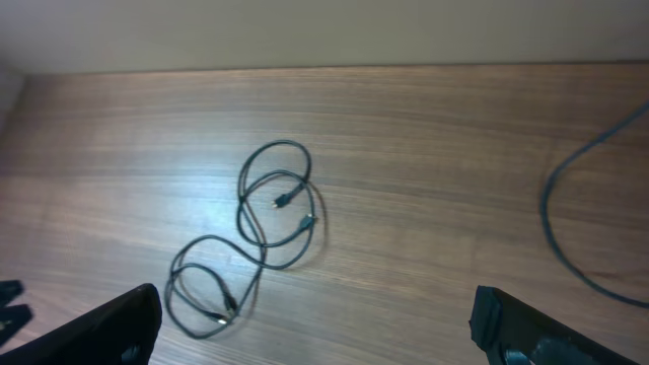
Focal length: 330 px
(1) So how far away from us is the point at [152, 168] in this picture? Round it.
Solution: about 0.66 metres
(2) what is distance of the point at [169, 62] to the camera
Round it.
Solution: about 0.70 metres
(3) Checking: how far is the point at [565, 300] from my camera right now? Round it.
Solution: about 0.42 metres
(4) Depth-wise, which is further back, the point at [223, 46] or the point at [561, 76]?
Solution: the point at [223, 46]
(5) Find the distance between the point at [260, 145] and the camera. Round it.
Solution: about 0.61 metres
